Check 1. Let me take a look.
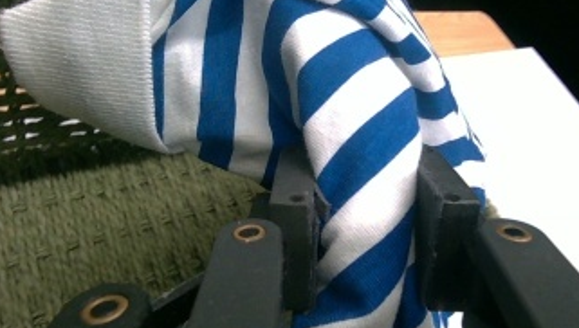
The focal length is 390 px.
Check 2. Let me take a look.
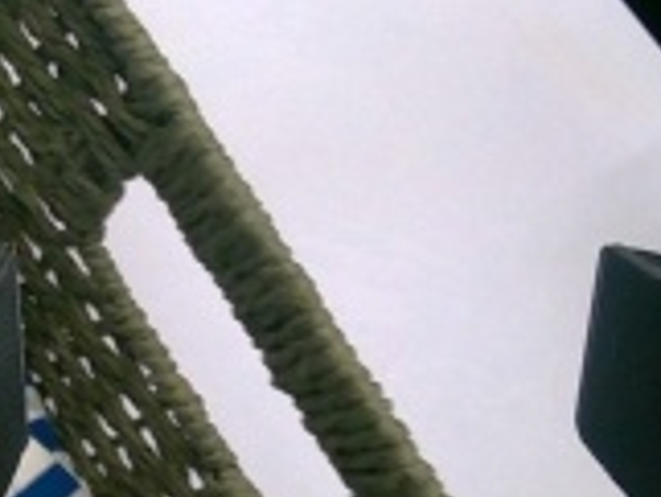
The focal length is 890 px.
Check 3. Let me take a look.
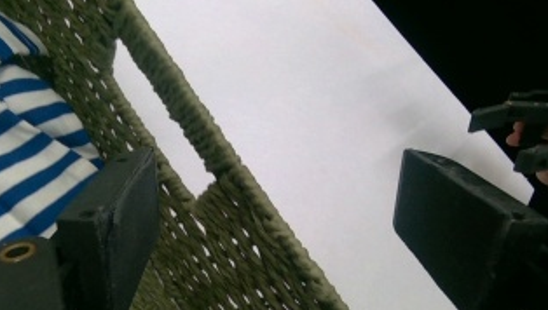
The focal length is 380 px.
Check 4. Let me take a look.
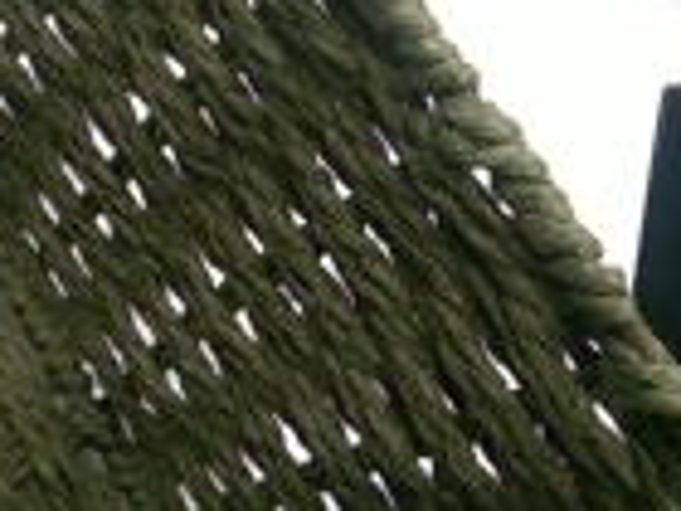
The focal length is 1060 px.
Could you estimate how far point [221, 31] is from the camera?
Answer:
14.0 cm
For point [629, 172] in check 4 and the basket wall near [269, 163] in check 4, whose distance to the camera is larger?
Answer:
point [629, 172] in check 4
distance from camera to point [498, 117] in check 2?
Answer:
46.6 cm
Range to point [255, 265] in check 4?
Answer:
15.5 cm
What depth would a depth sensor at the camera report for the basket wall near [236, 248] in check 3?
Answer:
16.3 cm
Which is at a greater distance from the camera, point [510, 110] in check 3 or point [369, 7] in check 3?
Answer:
point [369, 7] in check 3
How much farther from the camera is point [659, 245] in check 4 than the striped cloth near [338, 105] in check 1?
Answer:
2.7 cm
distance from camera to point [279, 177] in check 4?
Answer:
14.5 cm
